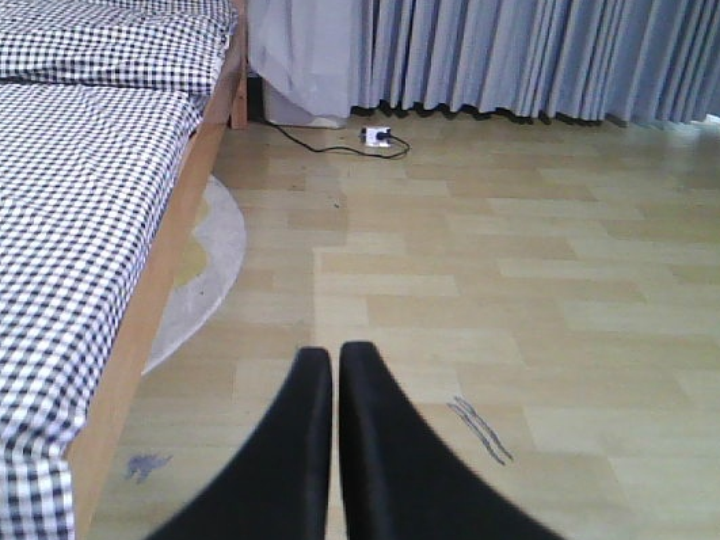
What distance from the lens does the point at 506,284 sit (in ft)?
6.022

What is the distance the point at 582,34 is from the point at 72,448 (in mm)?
2538

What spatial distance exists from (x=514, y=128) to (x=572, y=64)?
1.108 ft

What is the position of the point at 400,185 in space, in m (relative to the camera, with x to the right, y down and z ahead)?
(0.139, -0.290, 2.290)

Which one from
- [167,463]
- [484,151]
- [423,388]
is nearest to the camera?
[167,463]

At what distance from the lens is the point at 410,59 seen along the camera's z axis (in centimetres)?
267.3

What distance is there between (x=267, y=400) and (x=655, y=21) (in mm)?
2221

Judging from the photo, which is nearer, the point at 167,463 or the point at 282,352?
the point at 167,463

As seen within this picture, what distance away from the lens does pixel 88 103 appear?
1399 mm

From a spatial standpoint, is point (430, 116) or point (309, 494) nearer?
point (309, 494)

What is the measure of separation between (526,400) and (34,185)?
1054 mm

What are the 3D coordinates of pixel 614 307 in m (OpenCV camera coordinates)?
(0.657, 0.094, 1.788)

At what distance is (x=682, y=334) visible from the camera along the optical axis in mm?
1714

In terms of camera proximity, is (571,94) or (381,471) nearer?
(381,471)

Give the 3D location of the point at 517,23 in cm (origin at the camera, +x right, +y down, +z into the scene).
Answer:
(62.6, -98.1, 265.5)

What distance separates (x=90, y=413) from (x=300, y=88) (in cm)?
190.3

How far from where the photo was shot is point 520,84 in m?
2.776

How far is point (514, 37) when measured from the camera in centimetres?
268.6

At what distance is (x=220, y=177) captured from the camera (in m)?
2.234

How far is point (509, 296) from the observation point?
5.861 ft

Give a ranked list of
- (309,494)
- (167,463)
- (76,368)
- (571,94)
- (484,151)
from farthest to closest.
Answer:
(571,94)
(484,151)
(167,463)
(76,368)
(309,494)

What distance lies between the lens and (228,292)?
5.581ft

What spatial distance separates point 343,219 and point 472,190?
0.506m
